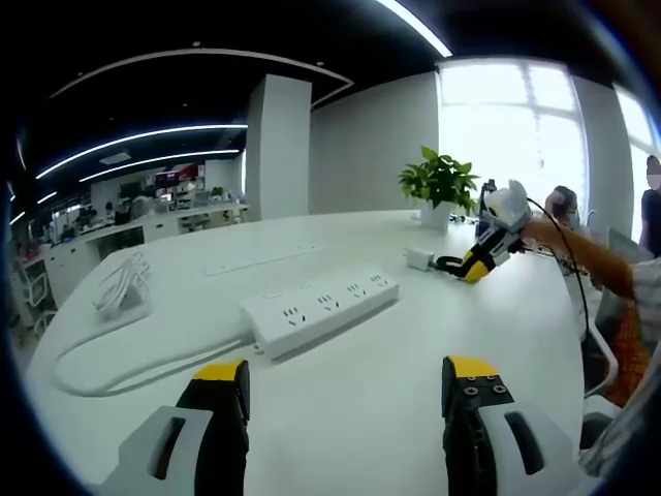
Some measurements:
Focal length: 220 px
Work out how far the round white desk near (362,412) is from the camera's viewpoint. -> About 13.7 cm.
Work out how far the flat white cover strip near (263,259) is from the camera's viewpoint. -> About 46.2 cm.
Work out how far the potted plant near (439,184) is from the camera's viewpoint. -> About 80.3 cm.
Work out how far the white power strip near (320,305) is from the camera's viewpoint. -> About 23.7 cm.
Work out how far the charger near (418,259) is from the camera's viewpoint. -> About 42.2 cm.
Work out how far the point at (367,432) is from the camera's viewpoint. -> About 11.9 cm.
